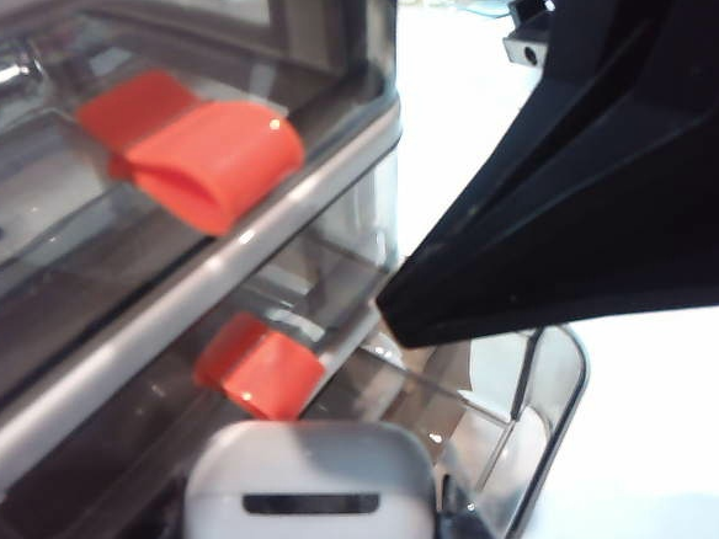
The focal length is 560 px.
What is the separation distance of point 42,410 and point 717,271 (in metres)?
0.100

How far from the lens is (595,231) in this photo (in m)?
0.095

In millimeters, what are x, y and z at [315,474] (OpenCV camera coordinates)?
(-7, 32, 86)

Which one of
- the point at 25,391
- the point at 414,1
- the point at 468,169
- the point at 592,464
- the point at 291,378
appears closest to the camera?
the point at 25,391

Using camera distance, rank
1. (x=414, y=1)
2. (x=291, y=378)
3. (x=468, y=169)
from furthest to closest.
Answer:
1. (x=414, y=1)
2. (x=468, y=169)
3. (x=291, y=378)

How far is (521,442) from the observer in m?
0.269

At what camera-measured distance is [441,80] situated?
20.74 inches

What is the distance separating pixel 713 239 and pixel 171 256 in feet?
0.285

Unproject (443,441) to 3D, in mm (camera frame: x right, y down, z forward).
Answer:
(41, 84, 271)

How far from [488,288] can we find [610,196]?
0.085ft

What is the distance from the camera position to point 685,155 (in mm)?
87

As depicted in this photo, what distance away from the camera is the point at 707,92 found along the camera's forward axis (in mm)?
83

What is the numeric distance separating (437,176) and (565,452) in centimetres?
22.7

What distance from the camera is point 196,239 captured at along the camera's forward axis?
88mm

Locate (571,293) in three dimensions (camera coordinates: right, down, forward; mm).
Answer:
(36, 4, 96)

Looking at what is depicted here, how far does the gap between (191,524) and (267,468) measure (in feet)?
0.043

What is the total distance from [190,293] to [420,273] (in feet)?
0.144

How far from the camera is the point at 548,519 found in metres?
0.244

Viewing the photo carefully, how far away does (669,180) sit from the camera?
8.9 centimetres

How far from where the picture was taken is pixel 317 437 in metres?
0.092

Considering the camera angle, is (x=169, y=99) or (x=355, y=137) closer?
(x=169, y=99)

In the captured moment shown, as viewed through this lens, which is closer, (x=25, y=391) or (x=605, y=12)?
(x=25, y=391)

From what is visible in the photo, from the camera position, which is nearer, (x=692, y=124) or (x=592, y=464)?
(x=692, y=124)
